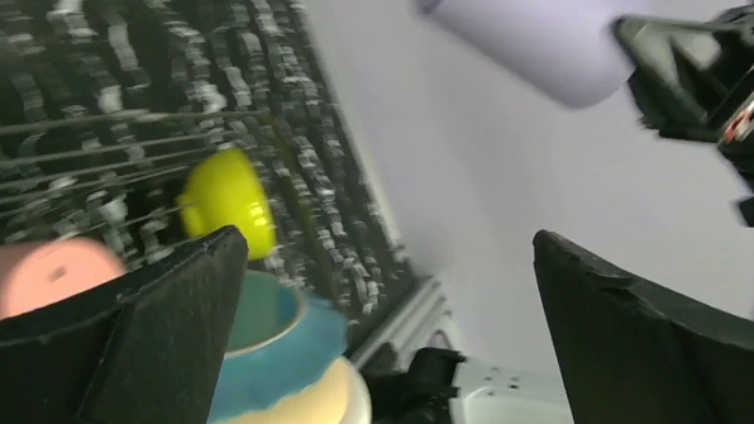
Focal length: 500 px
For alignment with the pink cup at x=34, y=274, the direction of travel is left.
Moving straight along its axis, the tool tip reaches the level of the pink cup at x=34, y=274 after 3.6cm.
